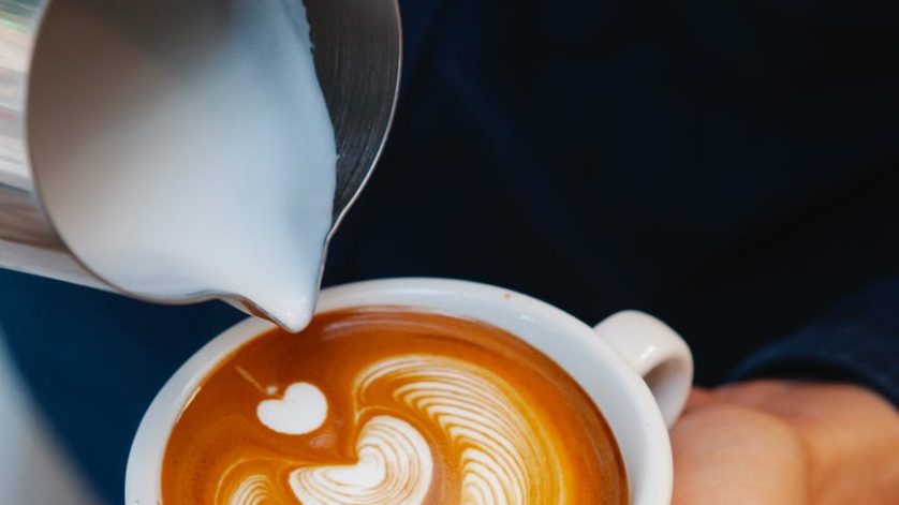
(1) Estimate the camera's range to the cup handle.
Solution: Somewhere near 29.6 centimeters.
